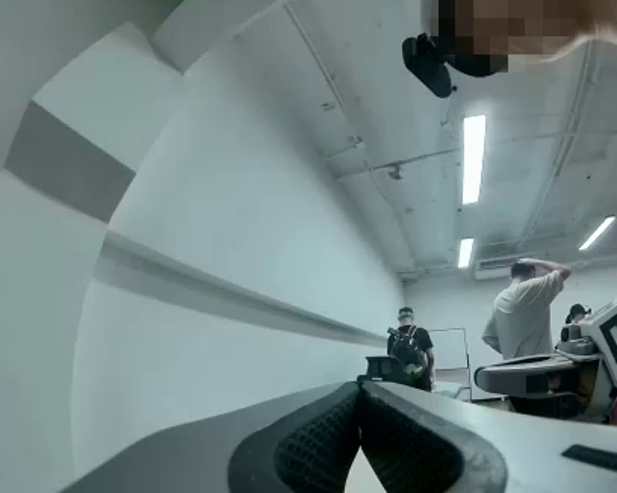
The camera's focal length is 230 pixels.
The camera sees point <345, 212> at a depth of 282 cm.
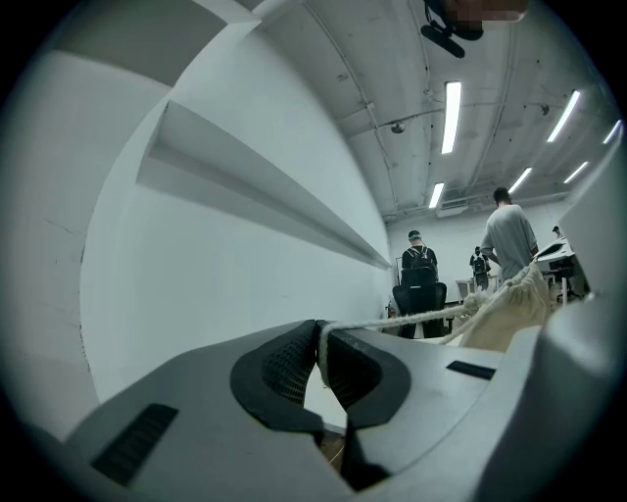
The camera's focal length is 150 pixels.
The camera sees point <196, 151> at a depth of 34 cm.
